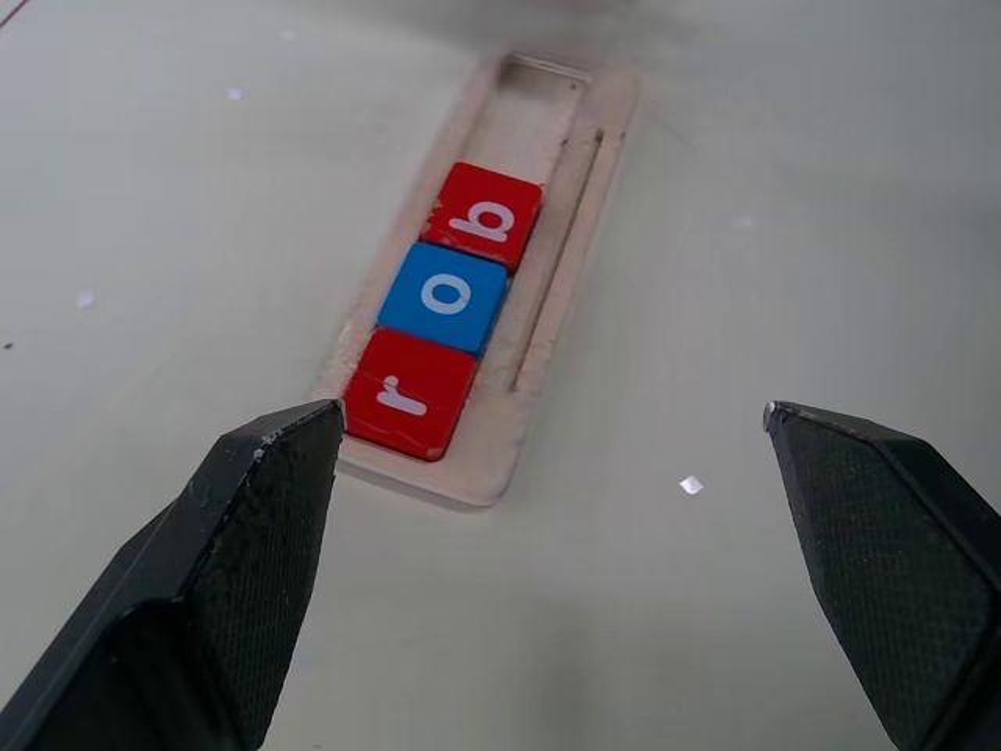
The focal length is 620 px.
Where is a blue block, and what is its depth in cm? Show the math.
Location: (446, 296)
Edges: (394, 281), (496, 312)
Size in the image = √((496 - 394)² + (312 - 281)²) = 107 px
Physical size ≈ 3.1 cm
Depth = focal length × physical size / size in the image = 620 × 3.1 / 107 = 18.0 cm
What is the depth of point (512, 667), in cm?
14.6
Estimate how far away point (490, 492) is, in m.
0.163
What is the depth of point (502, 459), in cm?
16.6
